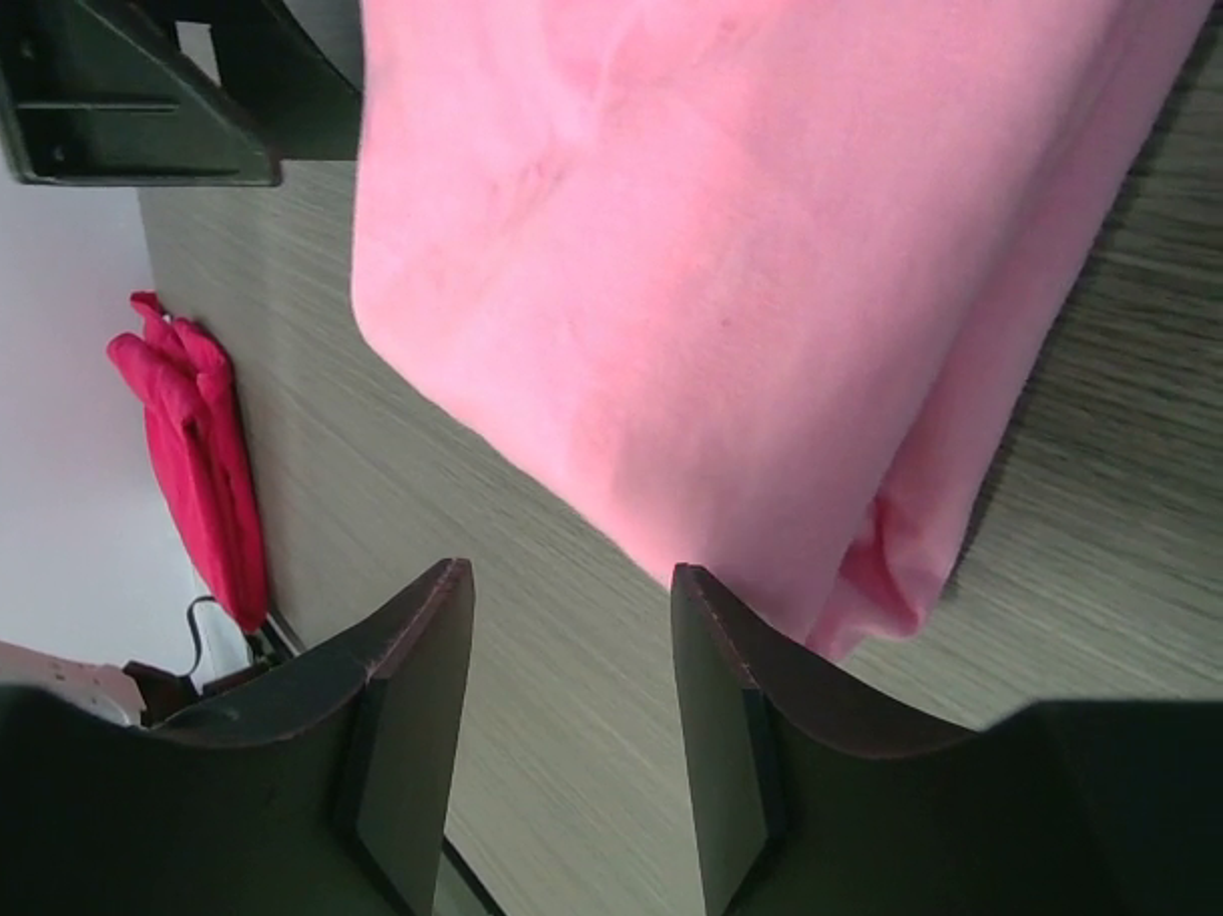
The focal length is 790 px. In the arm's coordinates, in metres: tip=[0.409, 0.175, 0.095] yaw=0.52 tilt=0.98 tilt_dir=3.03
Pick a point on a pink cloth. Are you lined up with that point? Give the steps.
Pink cloth: at (734, 262)
Spot straight below the gripper: (643, 548)
Gap right in the image: about 0.006 m
Gap up in the image: about 0.057 m
Image right, in the arm's axes = (cos(yaw), sin(yaw)) = (cos(0.52), sin(0.52)) = (0.868, 0.497)
Image up, in the arm's axes = (-sin(yaw), cos(yaw)) = (-0.497, 0.868)
Move = gap right * image right + gap up * image up = 0.006 * (0.868, 0.497) + 0.057 * (-0.497, 0.868) = (-0.023, 0.052) m
New position = tip + move = (0.409, 0.175) + (-0.023, 0.052) = (0.386, 0.227) m
Distance to move = sqrt((-0.023)^2 + 0.052^2) = 0.057 m
Lined up (within 0.02 m)? 0.057 >= 0.02, so no
